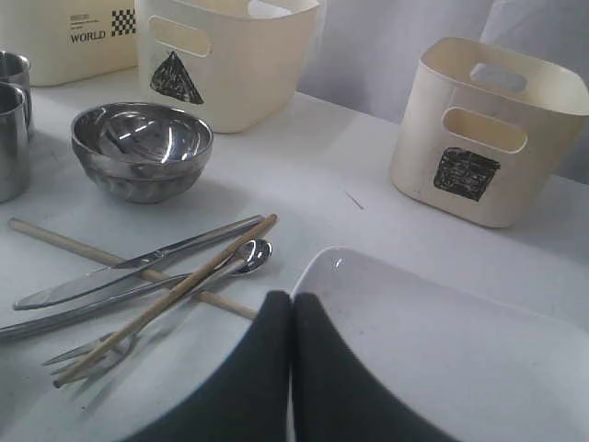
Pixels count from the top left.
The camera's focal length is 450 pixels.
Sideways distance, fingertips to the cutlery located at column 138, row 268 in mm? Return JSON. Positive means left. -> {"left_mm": 118}
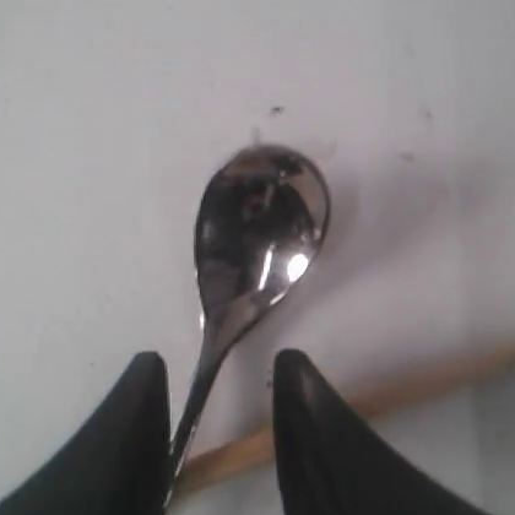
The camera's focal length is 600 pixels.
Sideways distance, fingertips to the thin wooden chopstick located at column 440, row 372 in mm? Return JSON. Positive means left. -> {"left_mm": -56}
